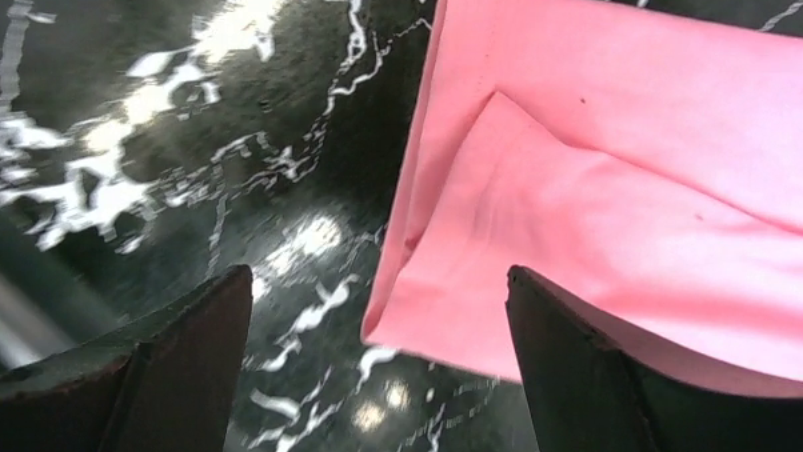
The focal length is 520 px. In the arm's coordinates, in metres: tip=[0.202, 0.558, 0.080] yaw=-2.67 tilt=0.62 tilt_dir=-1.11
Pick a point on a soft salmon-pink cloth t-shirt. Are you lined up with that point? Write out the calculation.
Soft salmon-pink cloth t-shirt: pixel (606, 147)
Spot straight below the gripper: (376, 221)
Offset right in the picture ≈ 0.088 m
Offset up in the picture ≈ 0.029 m
Picture right, in the arm's axes = (cos(yaw), sin(yaw)) = (cos(-2.67), sin(-2.67)) = (-0.891, -0.454)
Picture up, in the arm's axes = (-sin(yaw), cos(yaw)) = (0.454, -0.891)
Move = offset right * picture right + offset up * picture up = 0.088 * (-0.891, -0.454) + 0.029 * (0.454, -0.891) = (-0.065, -0.066) m
Goal = tip + move = (0.202, 0.558) + (-0.065, -0.066) = (0.137, 0.492) m
Length of the move = sqrt((-0.065)^2 + (-0.066)^2) = 0.093 m
Lined up (within 0.02 m)? 0.093 >= 0.02, so no
